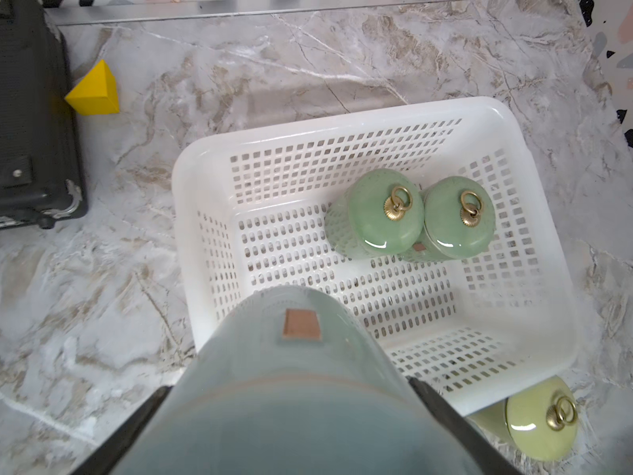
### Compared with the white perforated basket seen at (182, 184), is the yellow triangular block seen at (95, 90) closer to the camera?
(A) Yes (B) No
B

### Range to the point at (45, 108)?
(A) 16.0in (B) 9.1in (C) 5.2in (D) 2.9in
B

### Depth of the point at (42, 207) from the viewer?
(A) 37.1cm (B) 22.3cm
B

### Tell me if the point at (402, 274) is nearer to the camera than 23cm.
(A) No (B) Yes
A

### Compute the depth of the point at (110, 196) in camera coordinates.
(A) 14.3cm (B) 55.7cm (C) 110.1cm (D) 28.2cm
D

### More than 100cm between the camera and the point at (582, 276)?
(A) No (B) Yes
A

